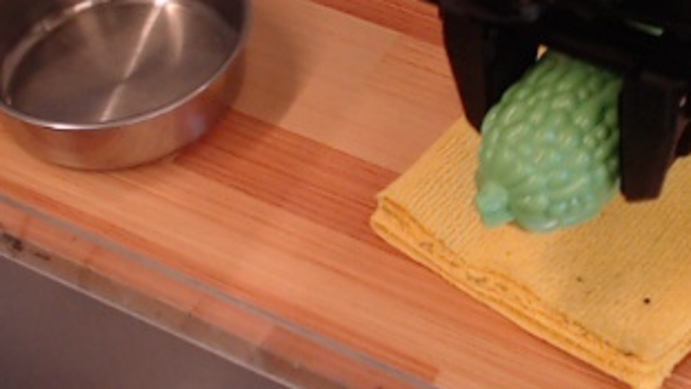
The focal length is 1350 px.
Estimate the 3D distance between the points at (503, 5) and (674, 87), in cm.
5.7
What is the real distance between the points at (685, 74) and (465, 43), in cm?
6.6
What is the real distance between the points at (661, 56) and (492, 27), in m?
0.05
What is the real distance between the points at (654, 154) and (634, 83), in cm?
2.3
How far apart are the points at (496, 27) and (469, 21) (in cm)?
1.2
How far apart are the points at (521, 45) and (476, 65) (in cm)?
2.1
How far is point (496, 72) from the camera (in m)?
0.38
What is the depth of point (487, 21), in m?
0.37
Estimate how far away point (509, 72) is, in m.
0.39
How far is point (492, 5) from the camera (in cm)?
36.7
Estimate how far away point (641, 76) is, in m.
0.34
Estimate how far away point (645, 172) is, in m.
0.36
